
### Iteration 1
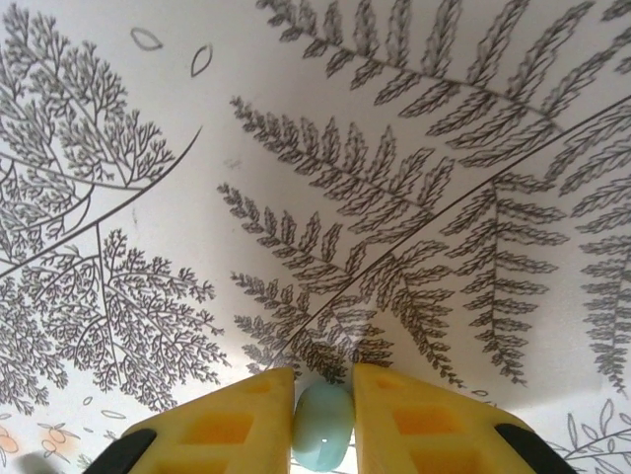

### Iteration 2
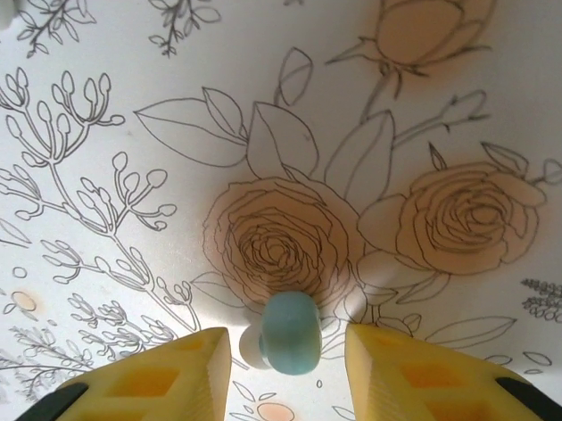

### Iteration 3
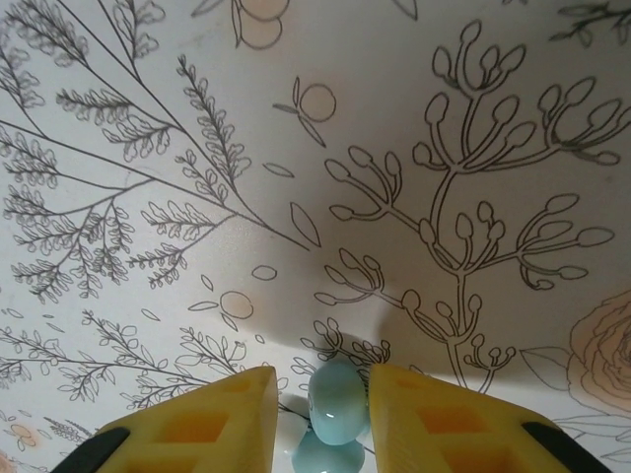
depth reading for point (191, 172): 3.3 inches.
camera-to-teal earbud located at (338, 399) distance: 3.5 inches.
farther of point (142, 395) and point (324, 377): Point (142, 395).
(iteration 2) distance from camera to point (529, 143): 2.4 inches.
